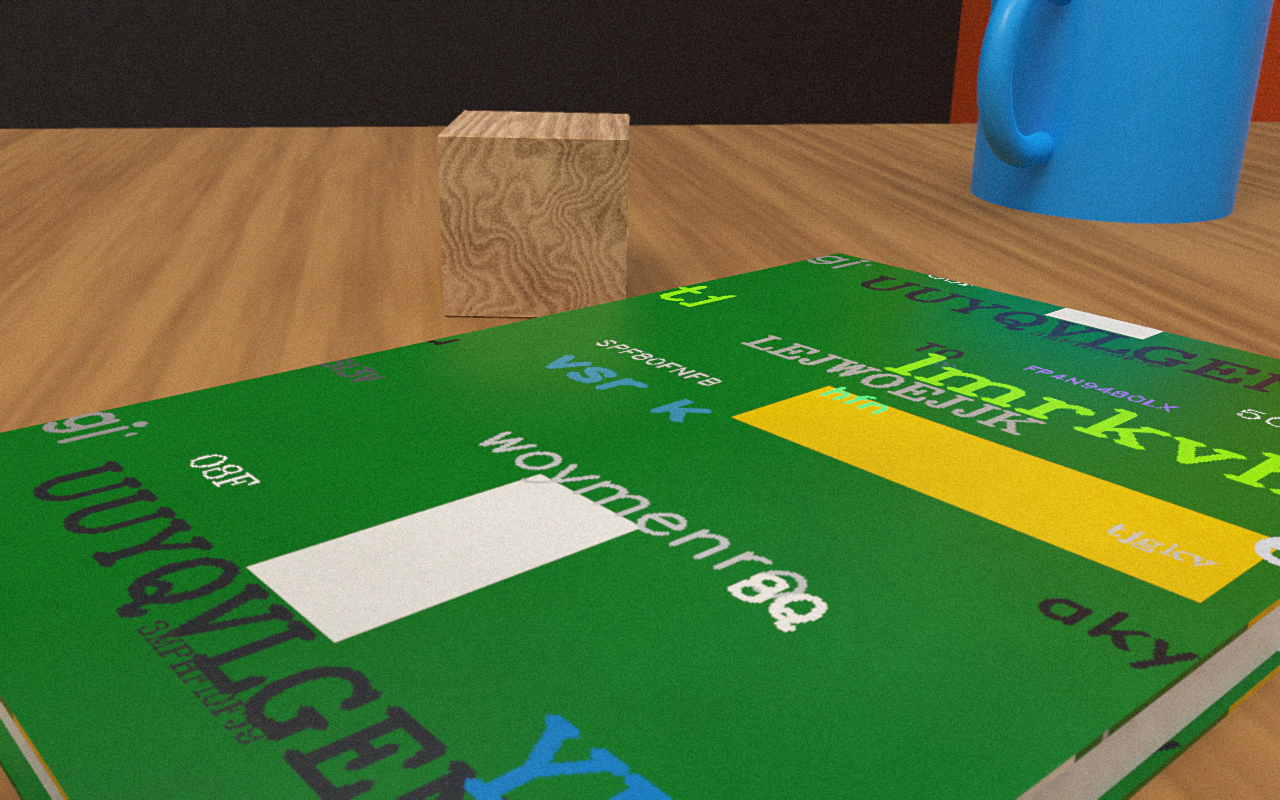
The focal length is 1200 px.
[INFO] proximity winner the surface at (x=971, y=39) vs the cube at pixel (x=532, y=212): cube at pixel (x=532, y=212)
[INFO] which nearer the surface at (x=144, y=207) vs the surface at (x=971, y=608): surface at (x=971, y=608)
[INFO] the surface at (x=1148, y=52) or the surface at (x=344, y=34) farther away: surface at (x=344, y=34)
[INFO] depth of the surface at (x=378, y=538) (inches): 5.6
[INFO] lens-to-surface at (x=674, y=625) distance (inches): 4.9
[INFO] d(the cube at pixel (x=532, y=212), the surface at (x=971, y=39)) (inches): 141.3
